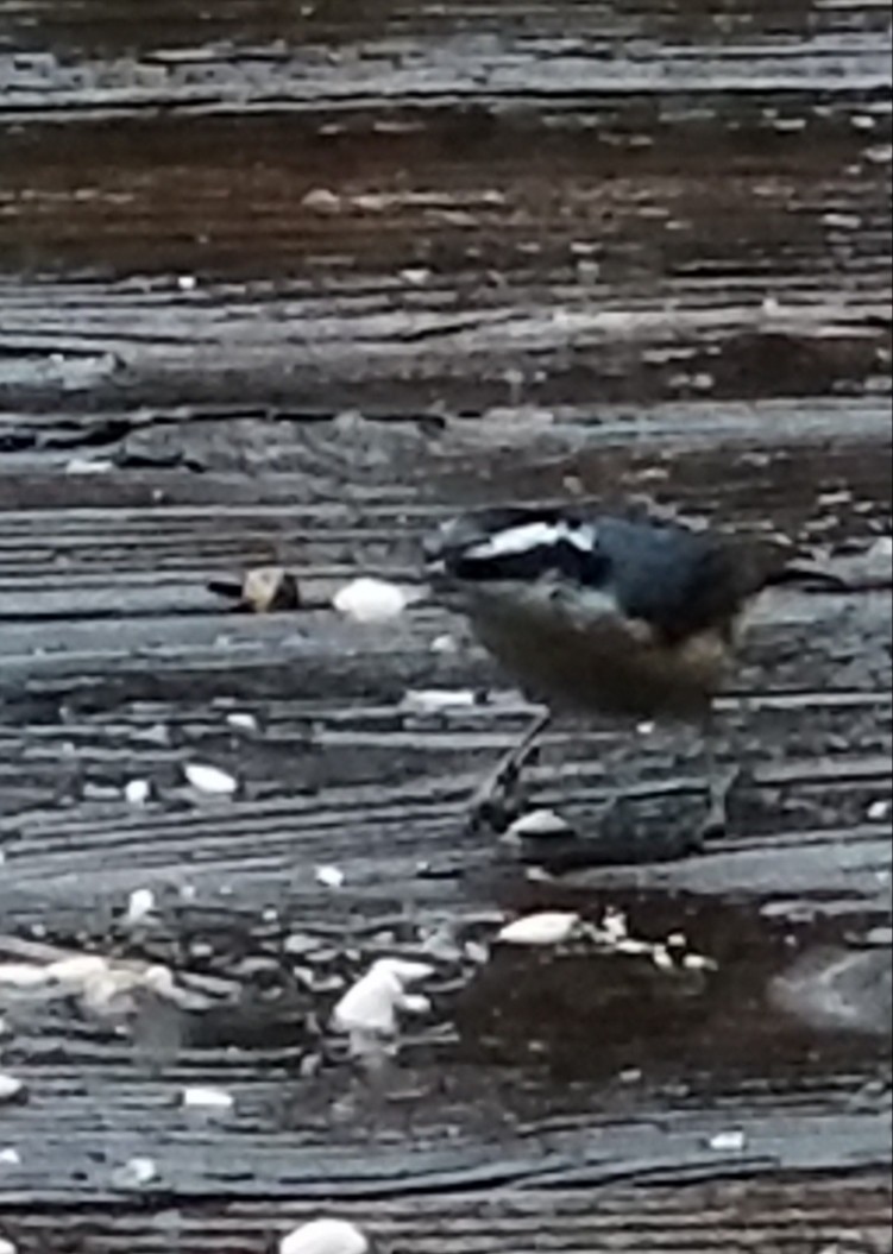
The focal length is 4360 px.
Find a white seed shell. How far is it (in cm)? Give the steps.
Pixel: (542, 928)
Edge pixels: (498, 937), (579, 920)
Size in pixels = sqrt((579 - 498)^2 + (937 - 920)^2) = 83 px
Physical size ≈ 1.9 cm
Distance = focal length * physical size / size in pixels = 4360 * 1.9 / 83 = 99.8 cm
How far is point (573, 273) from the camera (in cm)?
103.5
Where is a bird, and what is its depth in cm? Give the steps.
Pixel: (603, 617)
Edge pixels: (434, 591), (837, 587)
Size in pixels = sqrt((837 - 434)^2 + (591 - 587)^2) = 403 px
Physical size ≈ 9.2 cm
Distance = focal length * physical size / size in pixels = 4360 * 9.2 / 403 = 99.5 cm
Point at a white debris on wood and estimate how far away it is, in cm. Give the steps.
Pixel: (381, 1000)
Edge pixels: (339, 1031), (425, 963)
Size in pixels = sqrt((425 - 339)^2 + (1031 - 963)^2) = 110 px
Physical size ≈ 2.5 cm
Distance = focal length * physical size / size in pixels = 4360 * 2.5 / 110 = 99.1 cm
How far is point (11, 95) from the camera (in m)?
1.057
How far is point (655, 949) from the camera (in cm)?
98.4
